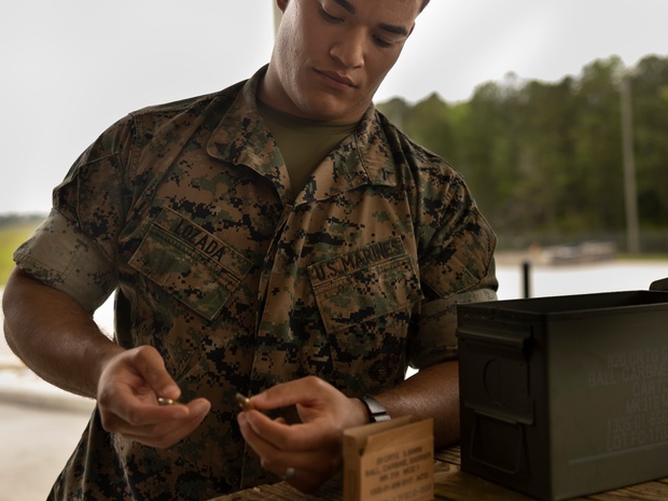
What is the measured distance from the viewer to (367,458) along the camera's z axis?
2.46 ft

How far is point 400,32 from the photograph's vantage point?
46.6 inches

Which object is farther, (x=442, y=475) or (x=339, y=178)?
(x=339, y=178)

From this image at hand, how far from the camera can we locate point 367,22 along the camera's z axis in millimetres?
1152

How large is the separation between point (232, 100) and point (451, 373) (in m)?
0.56

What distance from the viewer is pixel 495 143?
28.7ft

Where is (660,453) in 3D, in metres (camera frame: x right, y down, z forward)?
(0.35, 0.22, 0.86)

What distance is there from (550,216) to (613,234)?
740 mm

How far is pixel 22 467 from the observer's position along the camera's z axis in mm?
4624

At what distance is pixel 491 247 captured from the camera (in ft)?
4.14

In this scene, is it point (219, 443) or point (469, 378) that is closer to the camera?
point (469, 378)

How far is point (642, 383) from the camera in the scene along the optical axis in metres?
0.83

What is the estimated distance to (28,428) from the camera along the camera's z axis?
18.0ft

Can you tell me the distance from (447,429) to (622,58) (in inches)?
346

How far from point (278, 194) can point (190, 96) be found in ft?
0.91

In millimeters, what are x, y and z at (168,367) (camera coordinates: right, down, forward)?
(-235, 167, 1179)

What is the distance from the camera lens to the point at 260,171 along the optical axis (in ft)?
3.89

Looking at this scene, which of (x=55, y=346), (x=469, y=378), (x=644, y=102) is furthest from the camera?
(x=644, y=102)

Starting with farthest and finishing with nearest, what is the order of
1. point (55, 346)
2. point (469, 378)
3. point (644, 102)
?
point (644, 102) → point (55, 346) → point (469, 378)

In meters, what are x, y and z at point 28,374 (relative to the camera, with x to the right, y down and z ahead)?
(-2.87, 1.16, 7.86)

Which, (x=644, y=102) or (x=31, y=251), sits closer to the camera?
(x=31, y=251)

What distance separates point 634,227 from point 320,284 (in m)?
8.24

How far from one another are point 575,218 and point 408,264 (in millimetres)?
8171
